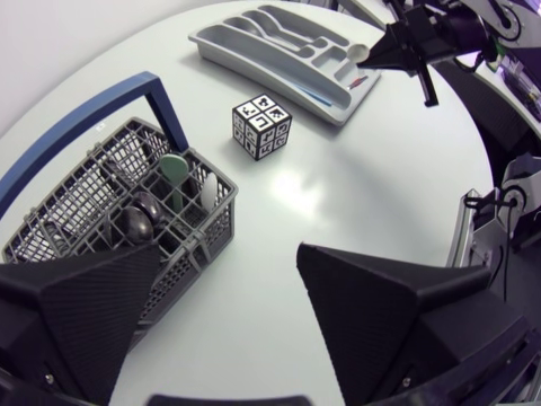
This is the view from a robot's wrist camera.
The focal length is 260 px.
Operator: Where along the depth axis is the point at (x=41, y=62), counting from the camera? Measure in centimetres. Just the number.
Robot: 34.6
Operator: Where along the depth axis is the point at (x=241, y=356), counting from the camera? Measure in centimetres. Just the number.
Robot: 25.4
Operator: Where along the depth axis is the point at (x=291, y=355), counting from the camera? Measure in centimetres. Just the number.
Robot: 26.1
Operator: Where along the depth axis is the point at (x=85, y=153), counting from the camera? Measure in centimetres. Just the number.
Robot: 34.1
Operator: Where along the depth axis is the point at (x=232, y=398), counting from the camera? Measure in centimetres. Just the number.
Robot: 22.9
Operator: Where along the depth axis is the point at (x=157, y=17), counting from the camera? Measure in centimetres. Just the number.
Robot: 56.4
